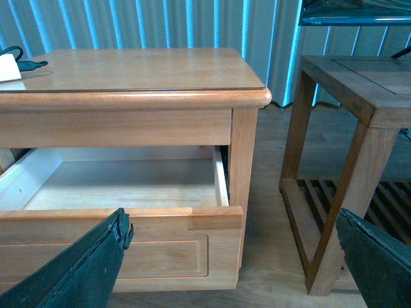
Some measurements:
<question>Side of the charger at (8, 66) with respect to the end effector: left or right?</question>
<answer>left</answer>
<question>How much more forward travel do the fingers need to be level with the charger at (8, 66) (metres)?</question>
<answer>0.316 m</answer>
